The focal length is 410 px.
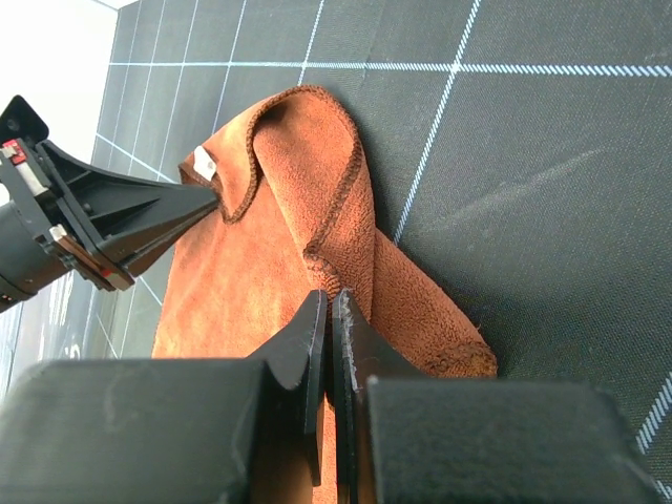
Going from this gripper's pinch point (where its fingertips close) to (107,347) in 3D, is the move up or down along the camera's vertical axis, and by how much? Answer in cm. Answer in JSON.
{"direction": "down", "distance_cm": 9.8}

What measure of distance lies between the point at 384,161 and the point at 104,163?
0.547 m

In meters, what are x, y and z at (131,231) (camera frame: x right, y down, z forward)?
(-0.129, -0.013, 0.256)

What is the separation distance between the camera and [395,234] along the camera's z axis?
0.182m

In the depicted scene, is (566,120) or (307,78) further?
(307,78)

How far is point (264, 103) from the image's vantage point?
0.744ft

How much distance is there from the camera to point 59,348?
0.710 metres

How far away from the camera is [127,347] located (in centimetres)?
44.0

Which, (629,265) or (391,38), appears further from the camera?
(391,38)

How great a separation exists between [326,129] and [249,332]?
0.423 feet

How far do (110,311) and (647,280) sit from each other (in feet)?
1.749

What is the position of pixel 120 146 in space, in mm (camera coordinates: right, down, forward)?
(-286, -138, 537)

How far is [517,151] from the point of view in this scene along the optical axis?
145mm

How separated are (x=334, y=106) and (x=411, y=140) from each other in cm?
4.7

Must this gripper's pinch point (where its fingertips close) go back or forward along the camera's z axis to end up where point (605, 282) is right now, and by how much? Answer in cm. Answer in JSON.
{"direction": "back", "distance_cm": 2.8}

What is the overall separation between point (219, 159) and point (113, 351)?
0.330 meters

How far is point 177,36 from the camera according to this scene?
0.410 metres

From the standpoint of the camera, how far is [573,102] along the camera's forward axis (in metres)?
0.132

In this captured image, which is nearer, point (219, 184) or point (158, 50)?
point (219, 184)

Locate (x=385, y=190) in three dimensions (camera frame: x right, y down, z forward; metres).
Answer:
(0.022, -0.028, 0.189)

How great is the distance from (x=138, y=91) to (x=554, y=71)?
49.8cm

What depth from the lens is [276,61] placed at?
0.268 meters

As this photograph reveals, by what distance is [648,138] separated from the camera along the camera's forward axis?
11.7 cm

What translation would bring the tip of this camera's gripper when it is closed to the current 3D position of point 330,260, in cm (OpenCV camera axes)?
(0.0, -1.4, 0.9)

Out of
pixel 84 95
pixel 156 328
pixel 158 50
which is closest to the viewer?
pixel 156 328

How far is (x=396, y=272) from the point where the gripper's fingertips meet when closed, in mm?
33

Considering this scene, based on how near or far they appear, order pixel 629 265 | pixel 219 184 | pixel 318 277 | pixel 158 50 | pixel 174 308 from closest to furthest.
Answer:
1. pixel 629 265
2. pixel 318 277
3. pixel 219 184
4. pixel 174 308
5. pixel 158 50
